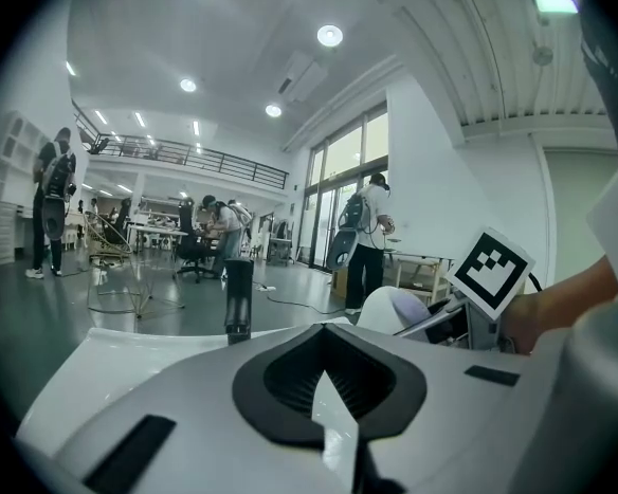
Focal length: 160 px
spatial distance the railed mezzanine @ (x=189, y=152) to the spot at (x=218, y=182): 60.1 inches.
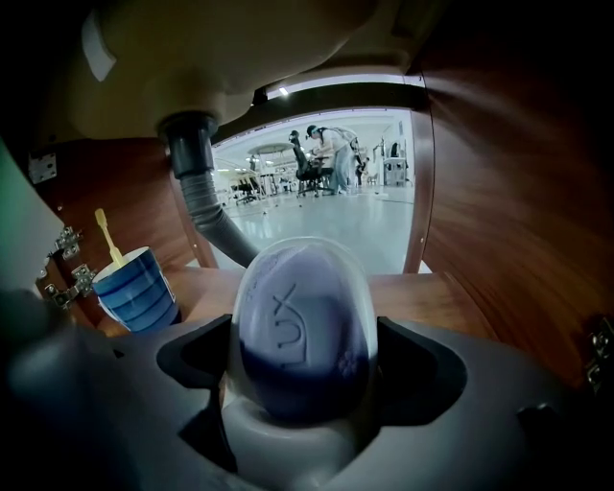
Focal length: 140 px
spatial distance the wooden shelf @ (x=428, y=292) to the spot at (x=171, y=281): 16.2 inches.
